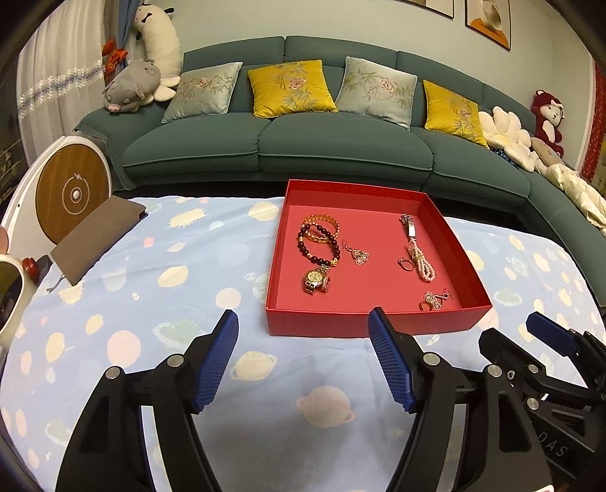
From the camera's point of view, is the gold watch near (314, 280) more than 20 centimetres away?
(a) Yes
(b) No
a
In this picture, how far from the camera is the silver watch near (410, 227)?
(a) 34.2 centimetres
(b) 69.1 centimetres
a
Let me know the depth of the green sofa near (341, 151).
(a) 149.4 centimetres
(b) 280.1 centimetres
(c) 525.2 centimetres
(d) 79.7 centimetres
d
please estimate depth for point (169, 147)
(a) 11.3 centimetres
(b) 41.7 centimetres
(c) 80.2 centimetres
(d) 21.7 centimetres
c
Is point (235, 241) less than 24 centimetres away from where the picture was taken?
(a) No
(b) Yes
a
